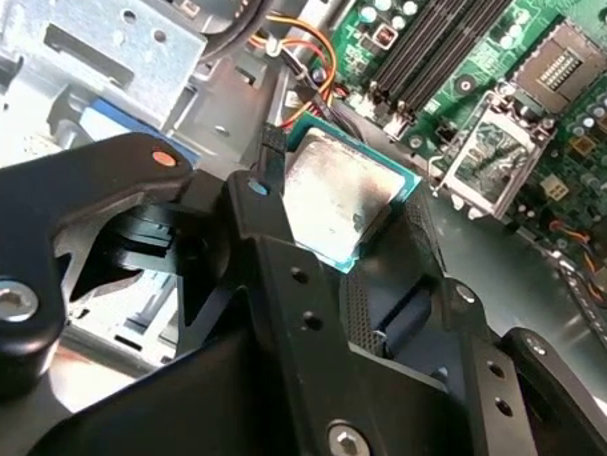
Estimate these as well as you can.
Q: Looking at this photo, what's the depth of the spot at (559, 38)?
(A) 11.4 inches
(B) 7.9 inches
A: (A) 11.4 inches
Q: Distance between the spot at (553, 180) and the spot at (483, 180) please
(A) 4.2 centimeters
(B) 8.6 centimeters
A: (A) 4.2 centimeters
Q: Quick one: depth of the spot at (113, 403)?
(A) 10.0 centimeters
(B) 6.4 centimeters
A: (B) 6.4 centimeters
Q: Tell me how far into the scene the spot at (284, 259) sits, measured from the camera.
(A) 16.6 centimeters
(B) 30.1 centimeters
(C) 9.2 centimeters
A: (C) 9.2 centimeters
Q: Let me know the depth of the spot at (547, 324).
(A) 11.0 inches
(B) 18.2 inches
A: (A) 11.0 inches
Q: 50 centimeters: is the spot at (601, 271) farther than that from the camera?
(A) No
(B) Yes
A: (A) No
